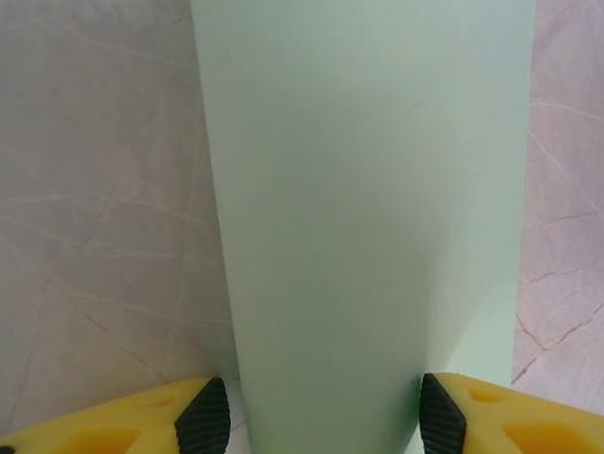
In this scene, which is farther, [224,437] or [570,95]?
[570,95]

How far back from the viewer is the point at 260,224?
0.279 feet

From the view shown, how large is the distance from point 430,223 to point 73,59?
0.249ft

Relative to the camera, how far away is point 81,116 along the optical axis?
70 mm

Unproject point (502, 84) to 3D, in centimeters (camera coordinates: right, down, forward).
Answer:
(4.7, -3.4, 10.5)

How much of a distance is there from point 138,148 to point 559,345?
140mm

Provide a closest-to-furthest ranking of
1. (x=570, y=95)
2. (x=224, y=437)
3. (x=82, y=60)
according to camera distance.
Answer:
1. (x=82, y=60)
2. (x=224, y=437)
3. (x=570, y=95)

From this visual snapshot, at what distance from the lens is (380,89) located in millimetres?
89

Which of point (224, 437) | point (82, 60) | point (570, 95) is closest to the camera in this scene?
point (82, 60)

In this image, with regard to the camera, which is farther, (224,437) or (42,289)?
(224,437)

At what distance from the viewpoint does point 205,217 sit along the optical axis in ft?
0.271

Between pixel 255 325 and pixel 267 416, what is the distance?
0.021 m

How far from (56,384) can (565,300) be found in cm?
13.9

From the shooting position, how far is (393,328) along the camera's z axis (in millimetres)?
101

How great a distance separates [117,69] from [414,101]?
56mm

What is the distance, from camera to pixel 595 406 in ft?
0.545

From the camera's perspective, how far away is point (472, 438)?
0.065m

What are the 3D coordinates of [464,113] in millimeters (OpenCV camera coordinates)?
(37, -26, 101)

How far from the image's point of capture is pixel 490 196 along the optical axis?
11.2 cm

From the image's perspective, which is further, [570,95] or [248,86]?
[570,95]

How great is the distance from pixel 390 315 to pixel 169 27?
71 mm

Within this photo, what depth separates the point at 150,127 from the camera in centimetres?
7.5

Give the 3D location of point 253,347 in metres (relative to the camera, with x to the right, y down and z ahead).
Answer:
(-0.010, 0.024, 0.091)
